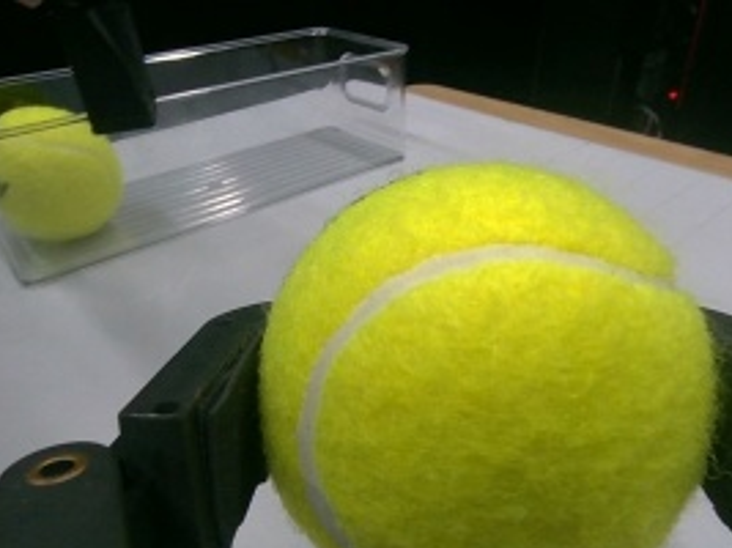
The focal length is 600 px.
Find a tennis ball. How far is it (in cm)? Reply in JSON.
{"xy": [486, 363], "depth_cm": 5.6}
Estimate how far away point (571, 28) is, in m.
1.314
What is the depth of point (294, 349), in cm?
6.6
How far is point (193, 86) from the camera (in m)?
0.364
